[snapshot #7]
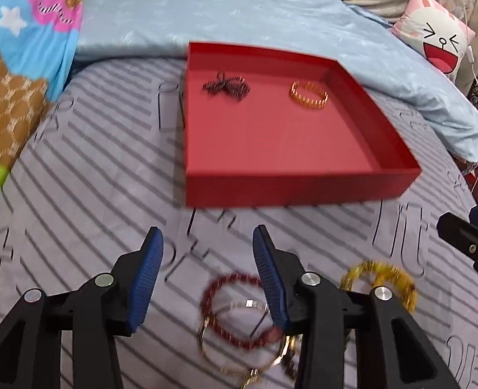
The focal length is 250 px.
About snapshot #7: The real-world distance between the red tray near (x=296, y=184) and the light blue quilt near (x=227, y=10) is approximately 483 mm.
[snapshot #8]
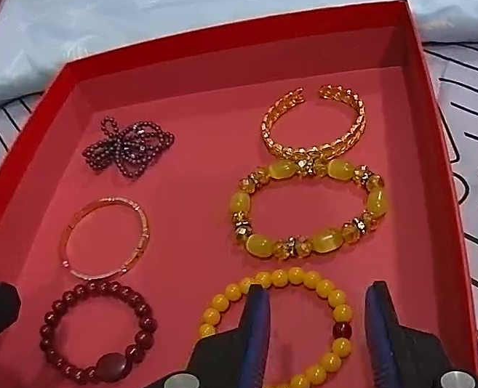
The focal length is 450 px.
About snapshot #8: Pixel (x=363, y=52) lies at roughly 260 mm from the camera.
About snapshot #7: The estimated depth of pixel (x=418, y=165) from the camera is 219 mm.
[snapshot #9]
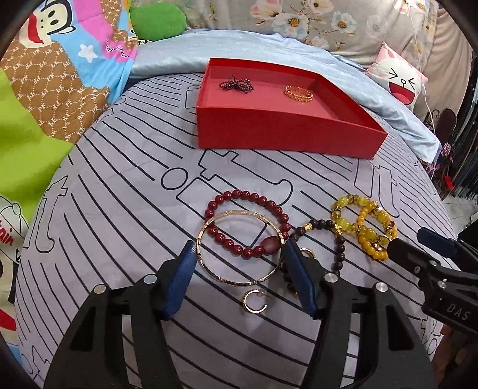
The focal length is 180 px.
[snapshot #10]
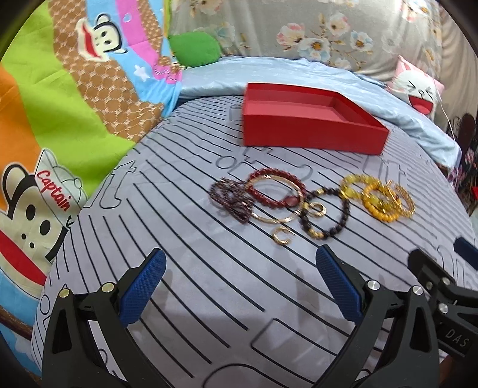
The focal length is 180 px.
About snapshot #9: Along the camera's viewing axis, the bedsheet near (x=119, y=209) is 134 mm out.
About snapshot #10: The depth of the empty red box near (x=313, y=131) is 231 mm.
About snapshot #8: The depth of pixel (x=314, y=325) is 177 mm.
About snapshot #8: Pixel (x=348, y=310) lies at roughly 174 mm from the camera.
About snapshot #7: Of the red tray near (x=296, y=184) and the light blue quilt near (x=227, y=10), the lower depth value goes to the red tray.
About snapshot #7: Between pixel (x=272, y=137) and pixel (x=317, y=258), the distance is 141 mm.
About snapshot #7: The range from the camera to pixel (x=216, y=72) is 338 mm.
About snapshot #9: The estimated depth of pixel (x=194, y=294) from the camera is 107 mm.
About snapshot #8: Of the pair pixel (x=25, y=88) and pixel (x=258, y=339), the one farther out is pixel (x=25, y=88).
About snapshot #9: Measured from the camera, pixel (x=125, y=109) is 232 mm away.
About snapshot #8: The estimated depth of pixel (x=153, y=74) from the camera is 300 mm.
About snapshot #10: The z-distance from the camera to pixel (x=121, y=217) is 173 mm.
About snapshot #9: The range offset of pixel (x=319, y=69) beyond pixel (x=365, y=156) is 202 mm.
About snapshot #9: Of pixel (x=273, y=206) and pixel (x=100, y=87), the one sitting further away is pixel (x=100, y=87).
